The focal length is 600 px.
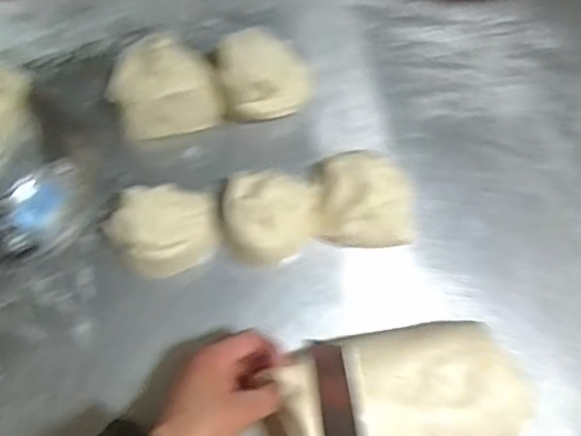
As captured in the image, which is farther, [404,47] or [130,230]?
[404,47]

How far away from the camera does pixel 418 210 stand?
628 mm

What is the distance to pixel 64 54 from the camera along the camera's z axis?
2.036 feet

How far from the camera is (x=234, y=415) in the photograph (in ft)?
1.468

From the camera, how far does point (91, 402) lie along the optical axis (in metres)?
0.518

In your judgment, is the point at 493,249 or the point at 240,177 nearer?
the point at 240,177

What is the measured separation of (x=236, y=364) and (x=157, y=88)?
0.266 metres

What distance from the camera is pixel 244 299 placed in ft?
1.817

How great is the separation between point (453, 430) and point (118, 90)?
16.34 inches

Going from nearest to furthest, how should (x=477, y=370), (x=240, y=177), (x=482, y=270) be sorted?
(x=477, y=370) < (x=240, y=177) < (x=482, y=270)

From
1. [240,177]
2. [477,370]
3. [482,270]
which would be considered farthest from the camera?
[482,270]

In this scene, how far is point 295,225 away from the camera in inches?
21.82

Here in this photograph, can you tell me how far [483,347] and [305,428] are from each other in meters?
0.165

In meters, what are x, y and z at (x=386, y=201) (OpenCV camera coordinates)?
(0.090, -0.015, 0.572)

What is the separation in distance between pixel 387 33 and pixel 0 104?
1.361 ft

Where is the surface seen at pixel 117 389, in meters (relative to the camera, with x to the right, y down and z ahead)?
(-0.155, 0.153, 0.526)

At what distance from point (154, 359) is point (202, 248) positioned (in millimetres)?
109

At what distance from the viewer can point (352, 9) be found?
0.692 metres

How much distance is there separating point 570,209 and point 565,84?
13.6cm

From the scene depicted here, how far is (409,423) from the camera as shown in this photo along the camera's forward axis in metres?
0.481

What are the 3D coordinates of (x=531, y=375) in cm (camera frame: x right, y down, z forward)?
(22.6, 14.9, 58.0)

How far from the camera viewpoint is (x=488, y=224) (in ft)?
2.060
